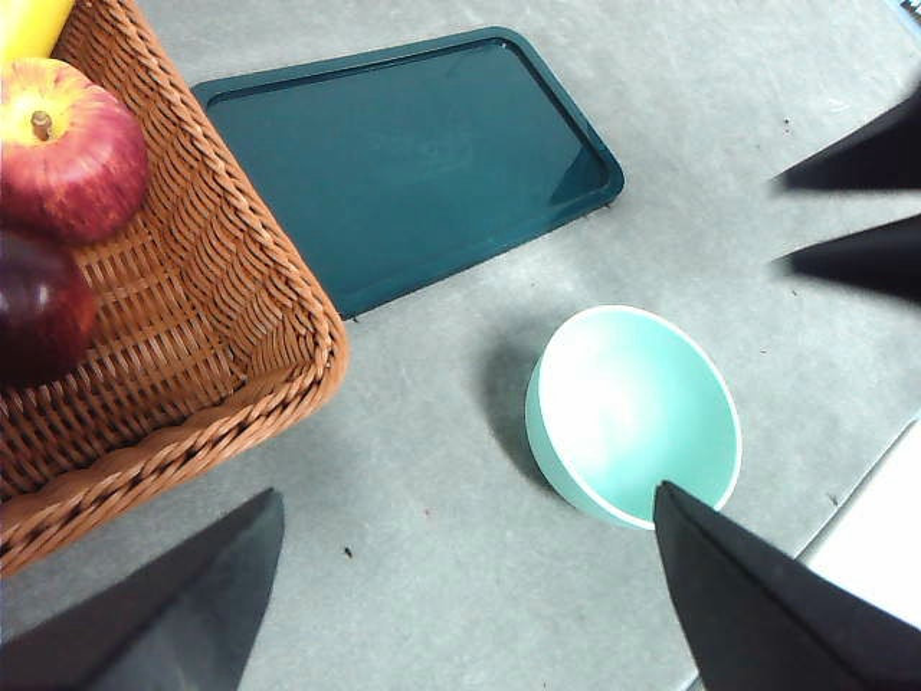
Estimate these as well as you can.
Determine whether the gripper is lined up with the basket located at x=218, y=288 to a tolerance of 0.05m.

no

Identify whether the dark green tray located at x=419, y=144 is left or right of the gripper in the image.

left

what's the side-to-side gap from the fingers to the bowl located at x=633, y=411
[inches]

right 3.9in

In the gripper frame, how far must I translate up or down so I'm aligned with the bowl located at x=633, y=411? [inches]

down 4.3in

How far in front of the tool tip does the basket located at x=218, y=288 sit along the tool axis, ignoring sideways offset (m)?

0.195m

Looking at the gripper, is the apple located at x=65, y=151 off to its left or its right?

left

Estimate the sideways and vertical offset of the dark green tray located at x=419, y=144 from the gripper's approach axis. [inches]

left 1.4in, up 1.8in

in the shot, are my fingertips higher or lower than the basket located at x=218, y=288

lower

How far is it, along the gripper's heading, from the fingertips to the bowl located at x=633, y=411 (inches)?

10.3in

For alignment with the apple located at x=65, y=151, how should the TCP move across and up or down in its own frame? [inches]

left 6.3in, up 2.1in

